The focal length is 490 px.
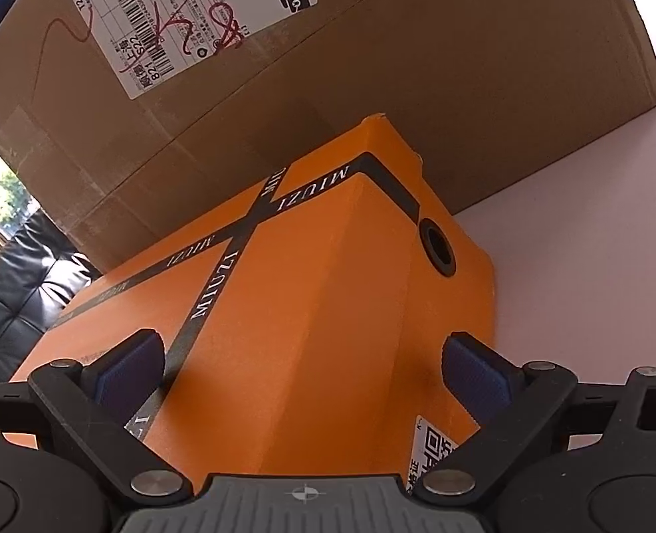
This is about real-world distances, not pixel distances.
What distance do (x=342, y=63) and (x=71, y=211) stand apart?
23.6 cm

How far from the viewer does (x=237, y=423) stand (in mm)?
112

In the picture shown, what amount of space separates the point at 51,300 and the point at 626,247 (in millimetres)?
2038

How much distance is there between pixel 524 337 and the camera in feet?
0.696

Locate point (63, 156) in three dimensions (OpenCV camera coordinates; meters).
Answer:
(-0.188, -0.075, 0.312)

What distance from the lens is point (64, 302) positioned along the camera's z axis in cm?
183.1

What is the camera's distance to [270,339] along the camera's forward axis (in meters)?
0.130

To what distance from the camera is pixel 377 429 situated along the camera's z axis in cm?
12.4

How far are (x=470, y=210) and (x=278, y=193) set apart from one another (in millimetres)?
148

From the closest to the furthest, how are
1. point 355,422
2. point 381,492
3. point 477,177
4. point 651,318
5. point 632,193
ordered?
point 381,492 < point 355,422 < point 651,318 < point 632,193 < point 477,177

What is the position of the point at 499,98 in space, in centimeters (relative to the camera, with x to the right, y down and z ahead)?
(9.5, -8.9, 24.9)

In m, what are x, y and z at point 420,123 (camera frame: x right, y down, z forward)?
(0.052, -0.078, 0.265)

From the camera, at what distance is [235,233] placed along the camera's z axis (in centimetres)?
20.4

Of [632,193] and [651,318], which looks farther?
[632,193]

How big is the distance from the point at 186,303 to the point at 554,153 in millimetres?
224

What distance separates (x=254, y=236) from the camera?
0.189 meters

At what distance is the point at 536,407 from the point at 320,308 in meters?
0.066

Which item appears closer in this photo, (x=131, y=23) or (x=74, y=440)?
(x=74, y=440)

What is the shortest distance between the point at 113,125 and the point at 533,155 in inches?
10.36

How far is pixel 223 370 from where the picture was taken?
133 mm

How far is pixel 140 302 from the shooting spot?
21.9cm

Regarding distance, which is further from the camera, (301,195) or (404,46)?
(404,46)

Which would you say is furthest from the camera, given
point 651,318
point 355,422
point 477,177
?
point 477,177
